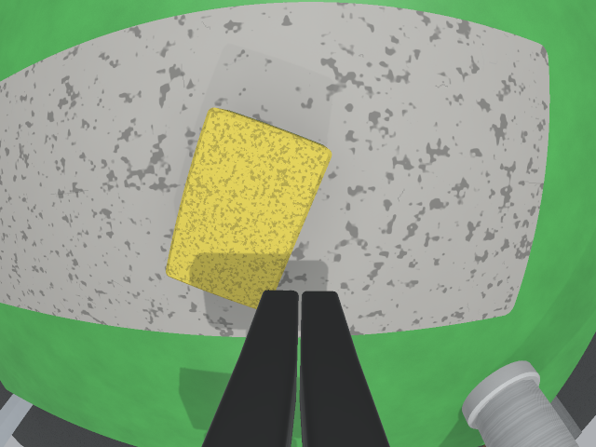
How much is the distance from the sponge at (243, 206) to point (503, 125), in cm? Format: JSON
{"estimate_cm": 16.1}
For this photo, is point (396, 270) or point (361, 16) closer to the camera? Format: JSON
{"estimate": "point (361, 16)"}
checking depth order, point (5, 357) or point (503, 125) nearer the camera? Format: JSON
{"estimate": "point (503, 125)"}
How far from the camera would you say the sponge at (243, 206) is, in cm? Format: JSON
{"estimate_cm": 13.3}
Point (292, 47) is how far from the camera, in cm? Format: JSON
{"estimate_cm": 13.5}
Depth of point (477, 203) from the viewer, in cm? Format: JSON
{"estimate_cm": 16.2}
